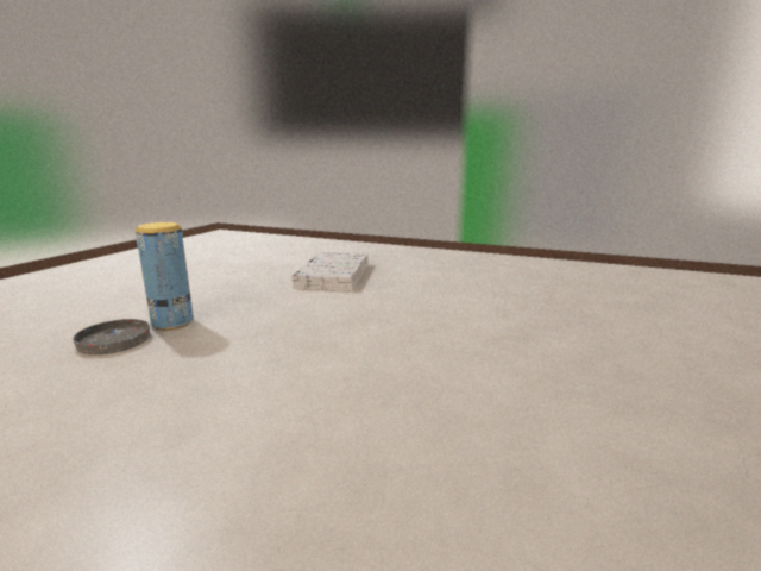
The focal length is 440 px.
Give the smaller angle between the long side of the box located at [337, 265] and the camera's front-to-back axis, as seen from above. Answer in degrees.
7 degrees

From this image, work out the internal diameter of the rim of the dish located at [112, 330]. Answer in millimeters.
78 millimetres

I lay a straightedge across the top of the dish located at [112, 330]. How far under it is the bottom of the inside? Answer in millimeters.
10 millimetres

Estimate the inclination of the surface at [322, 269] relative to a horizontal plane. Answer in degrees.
0 degrees

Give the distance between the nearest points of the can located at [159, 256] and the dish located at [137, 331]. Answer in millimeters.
6 millimetres

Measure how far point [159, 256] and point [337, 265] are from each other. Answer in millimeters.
317 millimetres

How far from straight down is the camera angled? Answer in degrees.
73 degrees

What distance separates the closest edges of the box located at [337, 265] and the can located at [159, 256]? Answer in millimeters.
177 millimetres

